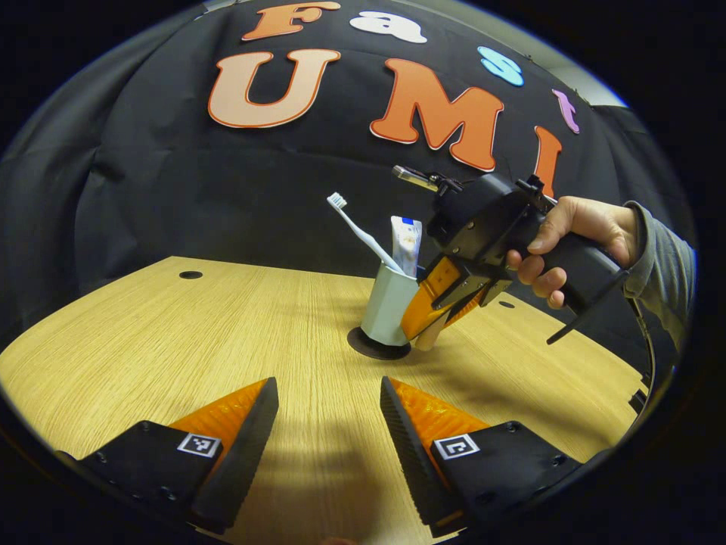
- what is distance of the spot at 253,266 to the camera
- 54.5 centimetres
- Between the spot at 147,228 and the spot at 357,341, which is nearer the lens?
- The spot at 357,341
- How far are the spot at 147,228 and the spot at 262,221 from each other?
- 32.2 centimetres
- Where along the depth axis is the spot at 447,175, counting from the camera?
- 54.8 centimetres
- From this vantage point, how far off is the spot at 150,395?
- 13.1 centimetres
- Is the spot at 138,281 nearer than 60 centimetres to the camera or not?
- Yep
